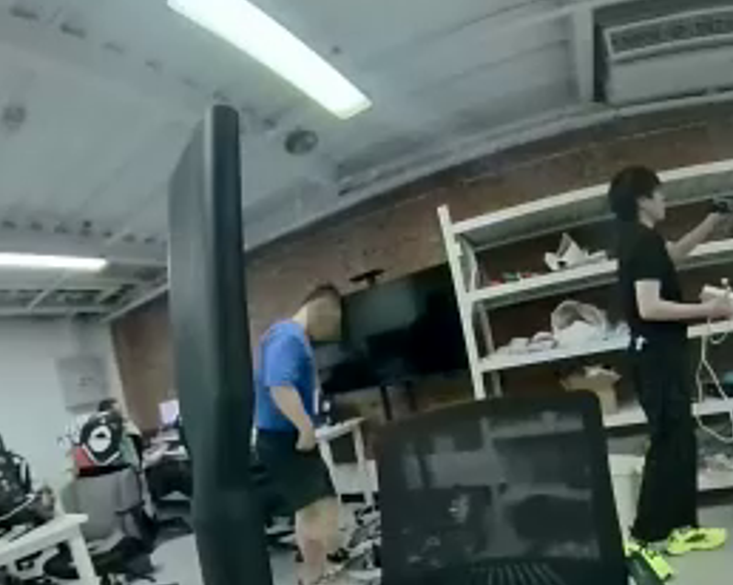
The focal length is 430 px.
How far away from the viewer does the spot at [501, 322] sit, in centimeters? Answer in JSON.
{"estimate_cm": 326.6}
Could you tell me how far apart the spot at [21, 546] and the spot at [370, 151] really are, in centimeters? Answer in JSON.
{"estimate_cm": 375.0}
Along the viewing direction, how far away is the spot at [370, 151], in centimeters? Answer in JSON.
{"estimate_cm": 393.1}
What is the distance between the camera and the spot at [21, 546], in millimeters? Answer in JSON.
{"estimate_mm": 1180}
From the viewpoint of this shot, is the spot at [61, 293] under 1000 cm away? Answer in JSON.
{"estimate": true}
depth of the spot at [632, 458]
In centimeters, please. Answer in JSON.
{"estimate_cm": 206.8}
